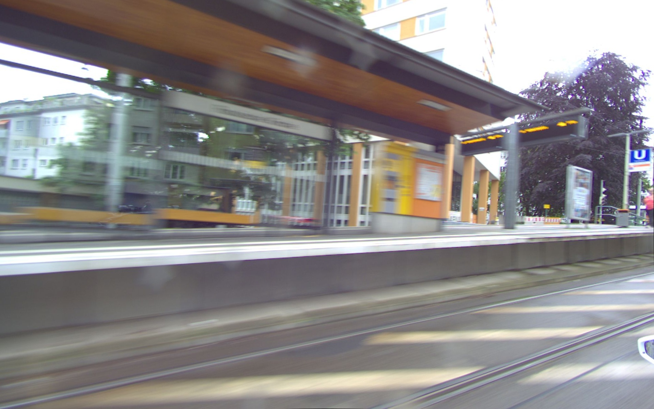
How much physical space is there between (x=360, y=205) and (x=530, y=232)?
19592 millimetres

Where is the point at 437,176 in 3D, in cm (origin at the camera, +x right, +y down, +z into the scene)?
(275, -74, 851)

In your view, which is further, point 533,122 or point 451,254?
point 533,122

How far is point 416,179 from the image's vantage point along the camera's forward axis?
8118mm

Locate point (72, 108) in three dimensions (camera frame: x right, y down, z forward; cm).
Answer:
(-3228, -1182, 4210)

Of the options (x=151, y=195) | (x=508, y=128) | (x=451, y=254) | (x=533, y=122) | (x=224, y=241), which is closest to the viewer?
(x=224, y=241)

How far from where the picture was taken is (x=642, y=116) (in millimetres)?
33387

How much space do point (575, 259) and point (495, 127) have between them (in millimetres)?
4522

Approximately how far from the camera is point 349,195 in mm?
25332

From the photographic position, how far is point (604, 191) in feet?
112

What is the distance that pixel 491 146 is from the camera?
1146 centimetres

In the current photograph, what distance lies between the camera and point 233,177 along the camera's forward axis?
20244 mm

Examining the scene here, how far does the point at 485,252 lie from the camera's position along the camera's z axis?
24.5 ft

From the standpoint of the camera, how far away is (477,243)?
7332 mm

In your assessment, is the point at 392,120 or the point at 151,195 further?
the point at 392,120

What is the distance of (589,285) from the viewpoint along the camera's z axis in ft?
20.4

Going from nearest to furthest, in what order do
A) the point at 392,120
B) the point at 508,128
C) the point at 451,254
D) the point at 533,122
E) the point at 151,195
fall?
the point at 151,195 < the point at 451,254 < the point at 392,120 < the point at 533,122 < the point at 508,128

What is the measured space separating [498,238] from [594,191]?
33911mm

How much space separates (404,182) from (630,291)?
4539 millimetres

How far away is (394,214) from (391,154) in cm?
136

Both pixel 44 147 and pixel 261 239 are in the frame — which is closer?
pixel 261 239

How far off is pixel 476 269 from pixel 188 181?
11.9 meters

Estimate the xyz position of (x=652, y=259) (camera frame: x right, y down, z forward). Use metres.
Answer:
(9.60, 1.49, 9.98)
